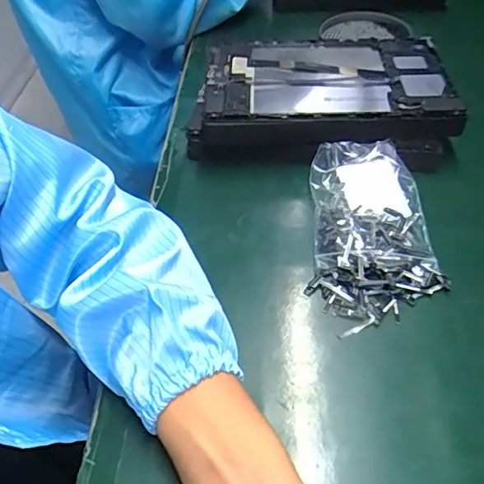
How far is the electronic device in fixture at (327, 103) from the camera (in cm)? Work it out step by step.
Edge pixels: (194, 110), (467, 110)
True size ≈ 28.7 cm
Size in the image = 467 − 194 = 273 px
Focal length ≈ 490 px
Depth = focal length × true size ÷ size in the image = 490 × 28.7 ÷ 273 = 51.5 cm
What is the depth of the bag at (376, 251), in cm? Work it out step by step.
Edge pixels: (344, 141), (343, 338)
True size ≈ 16.5 cm
Size in the image = √((344 − 343)² + (338 − 141)²) = 197 px
Depth = focal length × true size ÷ size in the image = 490 × 16.5 ÷ 197 = 41.0 cm
